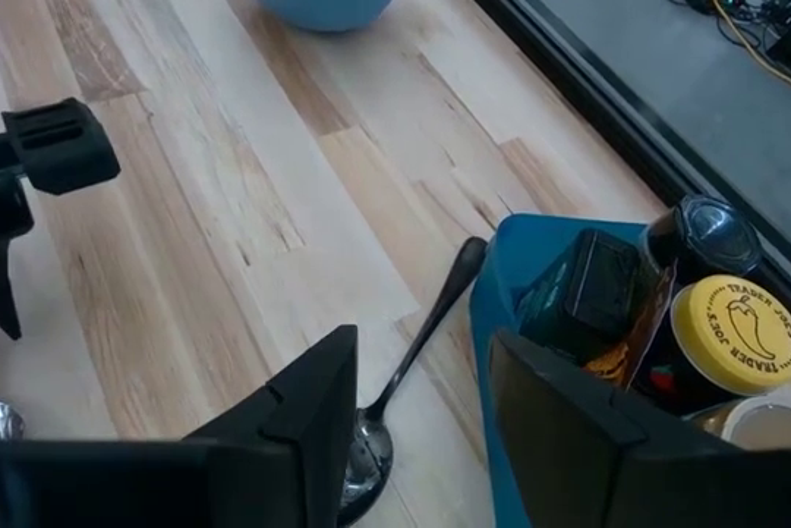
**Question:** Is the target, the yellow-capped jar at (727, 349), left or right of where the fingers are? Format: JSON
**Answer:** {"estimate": "right"}

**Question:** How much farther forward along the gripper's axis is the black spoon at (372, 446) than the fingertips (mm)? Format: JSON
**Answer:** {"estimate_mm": 93}

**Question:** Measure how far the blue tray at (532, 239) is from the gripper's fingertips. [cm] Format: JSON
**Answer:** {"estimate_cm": 17.7}

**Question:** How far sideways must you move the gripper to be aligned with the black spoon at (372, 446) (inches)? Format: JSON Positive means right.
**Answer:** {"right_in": -0.6}

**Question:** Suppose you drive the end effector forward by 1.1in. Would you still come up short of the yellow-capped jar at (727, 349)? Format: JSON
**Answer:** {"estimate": true}

